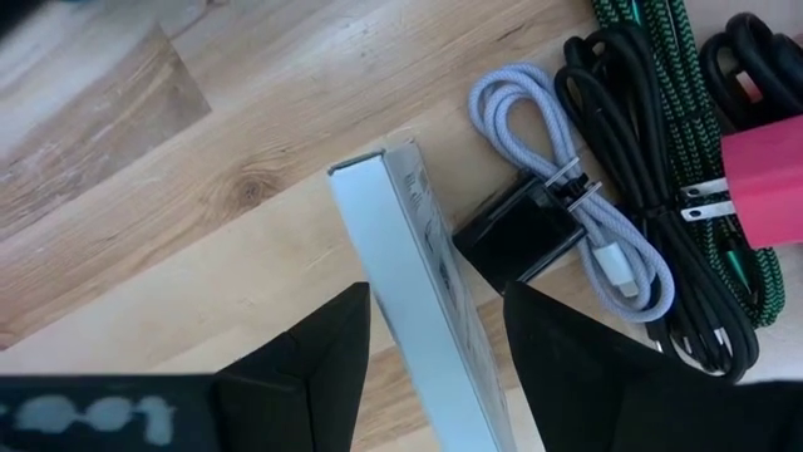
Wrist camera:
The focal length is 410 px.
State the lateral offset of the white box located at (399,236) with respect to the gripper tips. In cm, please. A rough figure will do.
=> 1 centimetre to the left
